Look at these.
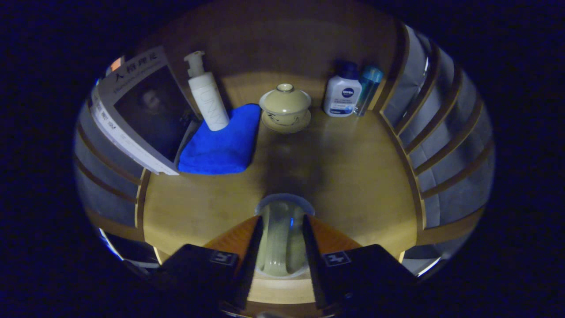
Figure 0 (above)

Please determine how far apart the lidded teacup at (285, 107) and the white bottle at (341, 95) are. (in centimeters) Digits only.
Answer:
9.8
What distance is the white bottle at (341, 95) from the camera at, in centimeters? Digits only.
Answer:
19.4
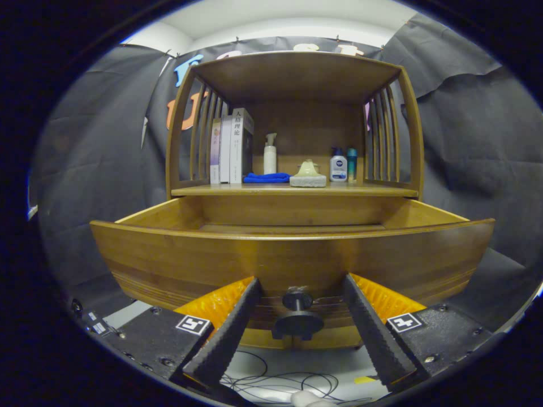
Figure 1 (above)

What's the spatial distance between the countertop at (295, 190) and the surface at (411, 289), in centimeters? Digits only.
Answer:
25.5
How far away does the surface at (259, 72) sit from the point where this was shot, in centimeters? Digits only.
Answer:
37.1
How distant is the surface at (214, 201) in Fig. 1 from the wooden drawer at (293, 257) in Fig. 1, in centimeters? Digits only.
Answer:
35.3
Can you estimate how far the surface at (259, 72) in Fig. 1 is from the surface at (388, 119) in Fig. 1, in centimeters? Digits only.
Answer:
40.2
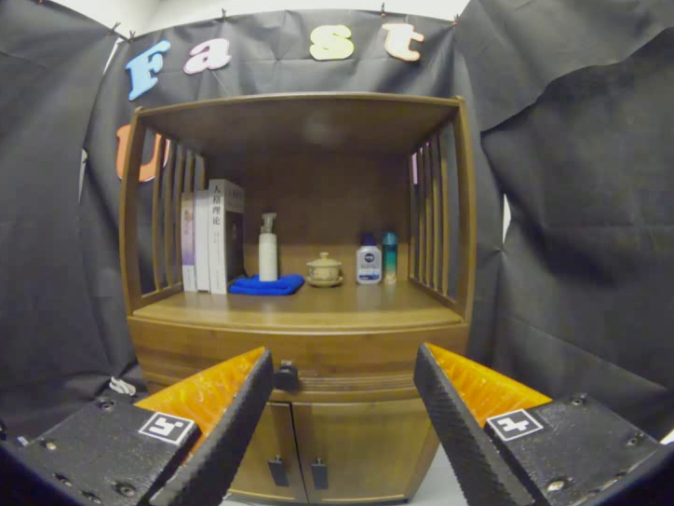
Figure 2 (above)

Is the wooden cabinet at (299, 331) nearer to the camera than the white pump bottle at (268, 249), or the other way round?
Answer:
wooden cabinet
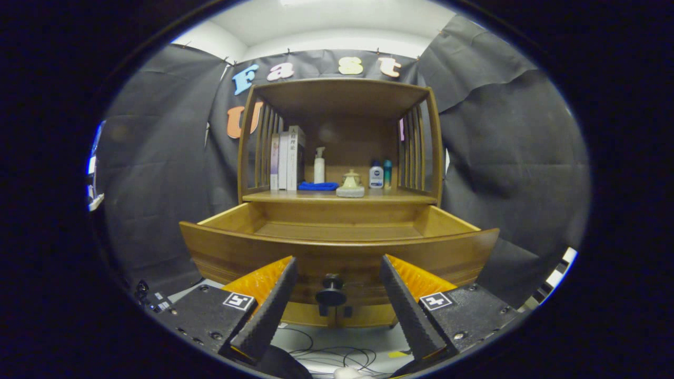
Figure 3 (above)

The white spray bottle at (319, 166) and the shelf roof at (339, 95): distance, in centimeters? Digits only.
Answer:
33.9
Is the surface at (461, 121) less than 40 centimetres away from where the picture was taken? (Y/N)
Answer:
N
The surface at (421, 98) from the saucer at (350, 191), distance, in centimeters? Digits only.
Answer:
43.0
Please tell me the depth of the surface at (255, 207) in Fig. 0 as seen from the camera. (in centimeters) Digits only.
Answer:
16.8
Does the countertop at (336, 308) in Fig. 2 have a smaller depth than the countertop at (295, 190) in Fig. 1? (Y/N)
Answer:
N
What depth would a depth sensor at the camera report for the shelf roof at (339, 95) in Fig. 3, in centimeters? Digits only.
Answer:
46.7
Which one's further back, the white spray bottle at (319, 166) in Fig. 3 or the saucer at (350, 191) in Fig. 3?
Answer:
white spray bottle
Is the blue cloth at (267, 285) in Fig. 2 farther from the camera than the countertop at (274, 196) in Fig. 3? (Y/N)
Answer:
Y
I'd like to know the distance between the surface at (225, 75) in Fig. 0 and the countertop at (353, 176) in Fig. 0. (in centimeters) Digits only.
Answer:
27.6
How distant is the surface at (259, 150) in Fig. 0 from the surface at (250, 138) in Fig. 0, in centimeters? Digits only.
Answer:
2.8
